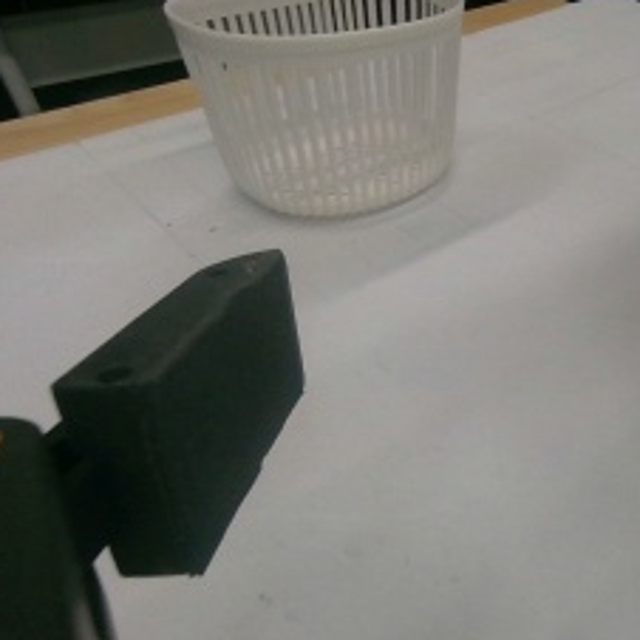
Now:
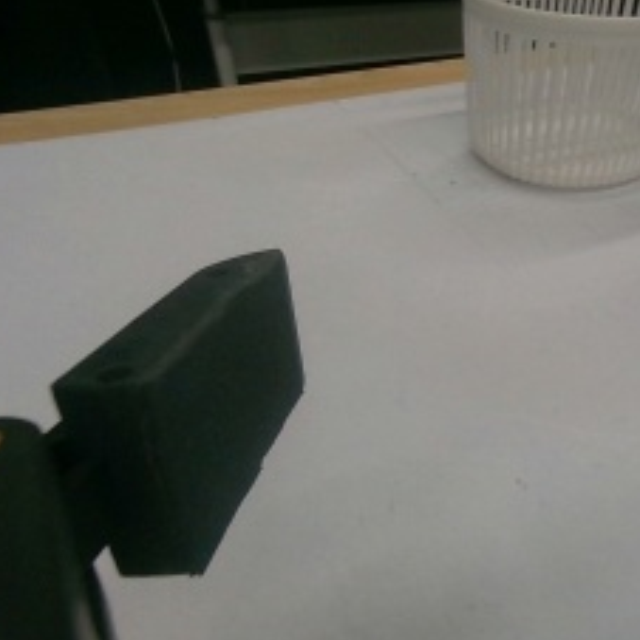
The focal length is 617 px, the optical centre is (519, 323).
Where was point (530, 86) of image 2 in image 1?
[269, 116]
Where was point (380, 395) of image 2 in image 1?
hidden
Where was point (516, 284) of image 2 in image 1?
hidden
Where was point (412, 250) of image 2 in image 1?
hidden
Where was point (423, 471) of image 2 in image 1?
[149, 610]
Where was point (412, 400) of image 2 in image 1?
hidden
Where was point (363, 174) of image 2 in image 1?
[105, 233]
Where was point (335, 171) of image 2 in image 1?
[69, 235]
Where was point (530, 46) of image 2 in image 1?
[255, 74]
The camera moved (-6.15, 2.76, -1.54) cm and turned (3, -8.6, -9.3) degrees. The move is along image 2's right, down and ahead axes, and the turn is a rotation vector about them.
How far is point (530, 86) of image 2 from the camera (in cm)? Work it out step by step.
Match in image 1: (269, 116)
Lens distortion: small
With the camera's turn undone = (269, 116) rotated by (-3, 8.6, 9.3) degrees = (406, 131)
Shift in x = 406 - 530 = -124 px
Pixels from centre = 406 - 519 = -113 px
Depth = (focal length * move right - pixels from centre * move ahead) / shift = (617 * (-6.15) - (-113) * (-1.54)) / (-124) = (-3794.55 - 174.02) / (-124) = -3968.57 / (-124) = 32.0 cm
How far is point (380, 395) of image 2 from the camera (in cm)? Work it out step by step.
Match in image 1: hidden, so can't triangulate
Depth by eye ≈ 22.7 cm
